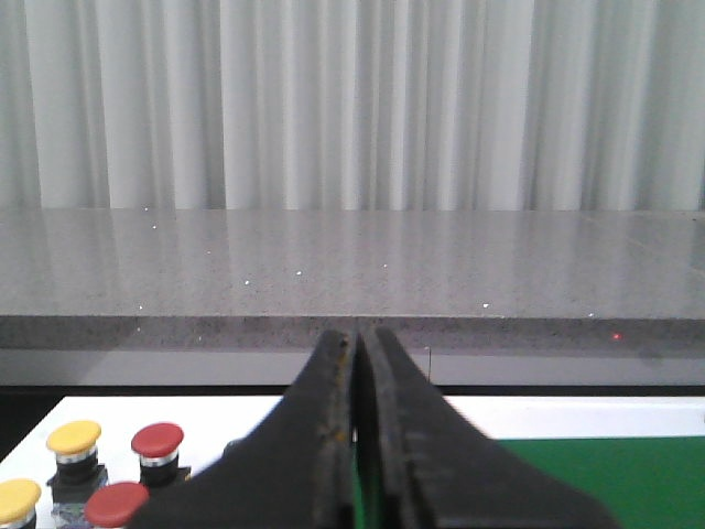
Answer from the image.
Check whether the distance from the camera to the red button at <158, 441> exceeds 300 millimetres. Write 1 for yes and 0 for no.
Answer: 1
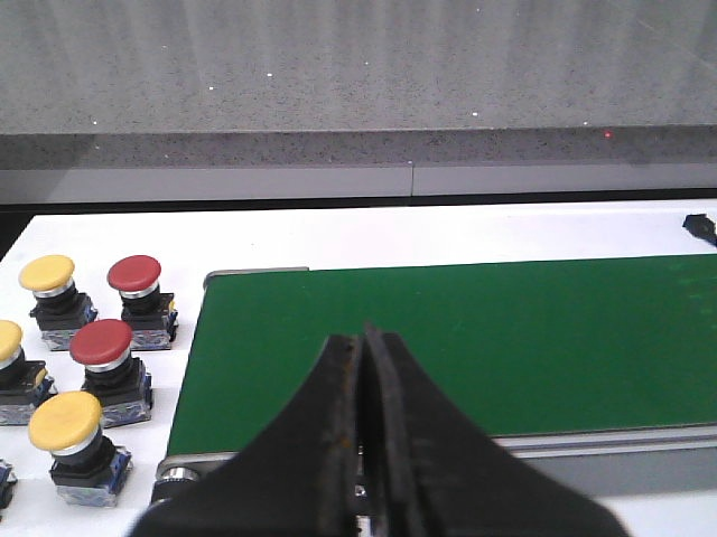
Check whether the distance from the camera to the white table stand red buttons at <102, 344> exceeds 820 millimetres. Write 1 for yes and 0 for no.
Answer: 0
